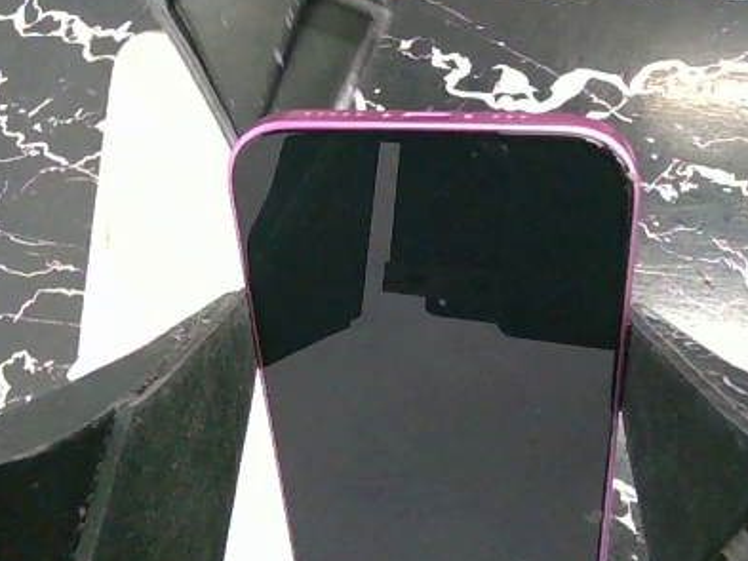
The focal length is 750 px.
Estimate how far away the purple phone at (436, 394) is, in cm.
14.4
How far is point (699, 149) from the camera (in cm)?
33.8
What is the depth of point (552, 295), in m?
0.128
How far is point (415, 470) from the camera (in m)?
0.147
